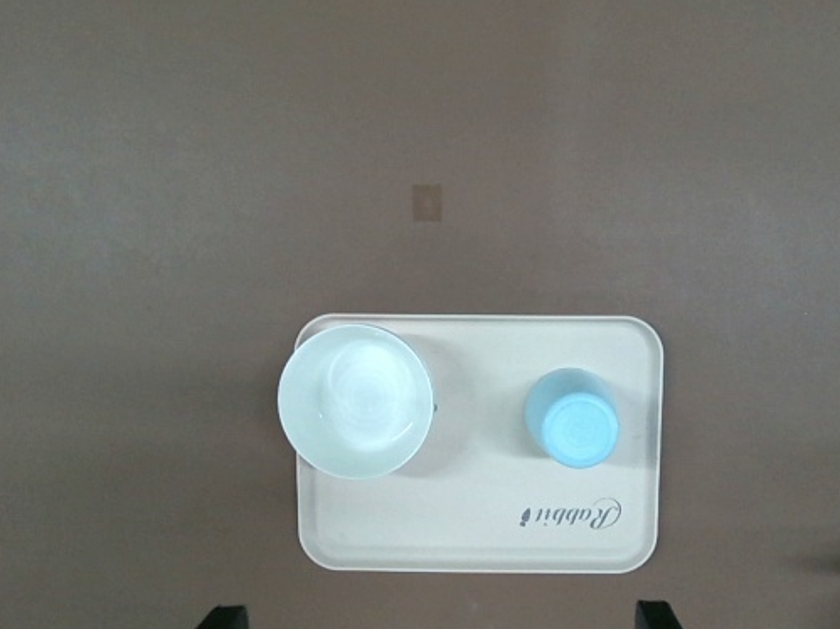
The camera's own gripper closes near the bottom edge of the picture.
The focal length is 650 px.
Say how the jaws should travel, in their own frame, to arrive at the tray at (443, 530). left 2.8 centimeters; down 11.3 centimeters; forward 39.2 centimeters
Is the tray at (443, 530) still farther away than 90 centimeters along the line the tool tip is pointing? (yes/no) no
